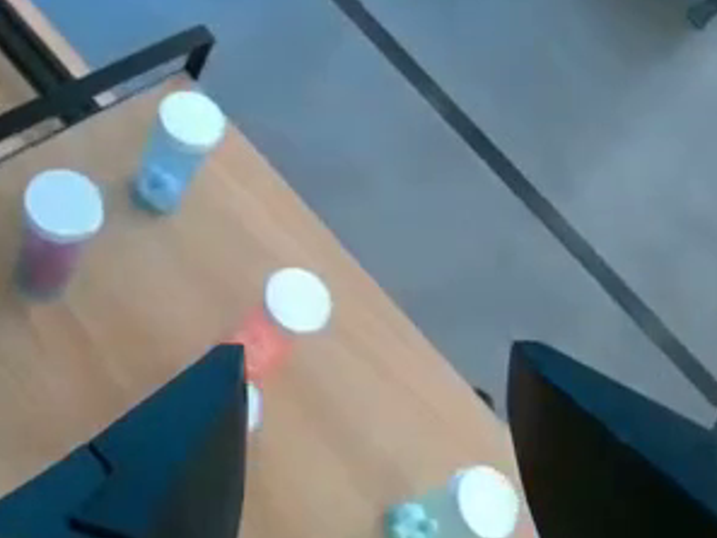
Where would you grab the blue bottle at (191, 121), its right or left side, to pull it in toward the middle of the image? right
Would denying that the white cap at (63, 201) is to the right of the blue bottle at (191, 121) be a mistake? no
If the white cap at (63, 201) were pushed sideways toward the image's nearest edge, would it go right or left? left
